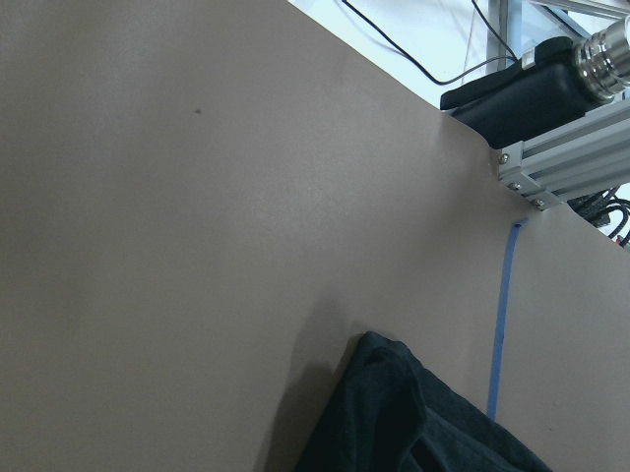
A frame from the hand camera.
What distance is point [260, 440] from the camera at?
Answer:
25 centimeters
Depth order question: does point [210, 412] come after point [554, 60] going away from the camera?
Answer:
No
How much more distant from the viewpoint is point [298, 267] than point [137, 369]?
Answer:
6 centimeters
Distance of point [602, 370] from the lens?
Answer:
43 centimeters
Point [575, 442] — depth?
Answer:
38 centimeters
Judging from the image, how far is point [575, 442] from point [260, 440]?
Answer:
29 centimeters
